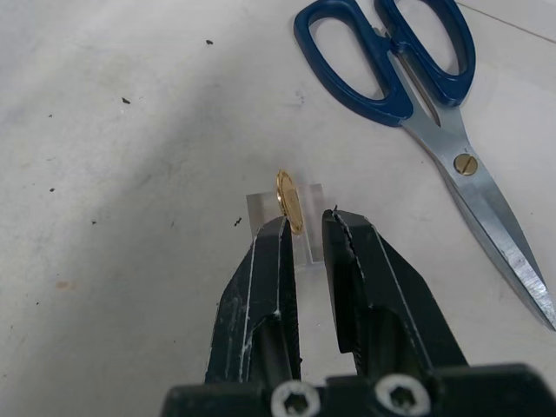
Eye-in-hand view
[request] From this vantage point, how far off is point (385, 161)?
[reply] I'd say 16.2 centimeters.
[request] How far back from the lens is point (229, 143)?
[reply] Its depth is about 15.8 centimeters.
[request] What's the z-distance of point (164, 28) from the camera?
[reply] 17.6 centimeters, roughly.
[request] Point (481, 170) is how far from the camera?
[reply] It's 15.9 centimeters away.
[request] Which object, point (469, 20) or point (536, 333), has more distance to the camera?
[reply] Point (469, 20).
